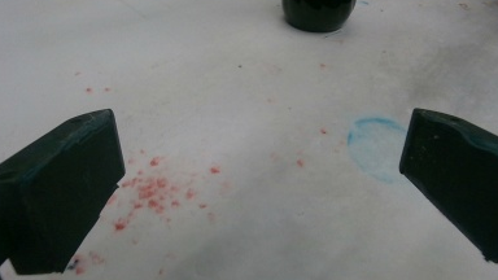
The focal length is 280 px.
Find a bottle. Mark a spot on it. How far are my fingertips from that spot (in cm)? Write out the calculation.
Where the fingertips would meet: at (260, 124), depth ≈ 10.8 cm
Bottle: at (319, 1), depth ≈ 23.0 cm
Forward = object depth - fingertip depth = 23.0 - 10.8 = 12.2 cm
Right of the fingertips ≈ 5.4 cm
Down from the fingertips ≈ -10.6 cm
Straight-line distance = √(forward² + right² + down²) = √(12.2² + 5.4² + (-10.6)²) = 17.0 cm
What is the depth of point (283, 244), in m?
0.124
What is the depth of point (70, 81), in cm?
19.7
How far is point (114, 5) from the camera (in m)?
0.283
